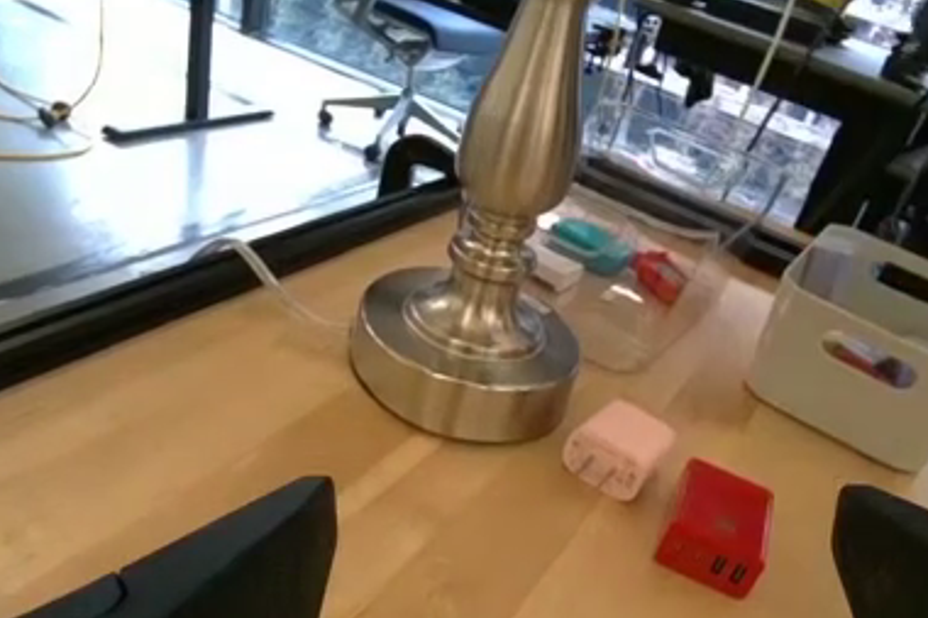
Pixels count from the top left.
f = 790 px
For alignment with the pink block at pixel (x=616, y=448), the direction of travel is right.
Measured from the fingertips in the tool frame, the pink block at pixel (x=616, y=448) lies 1.7 inches right, 4.4 inches down and 10.3 inches forward.
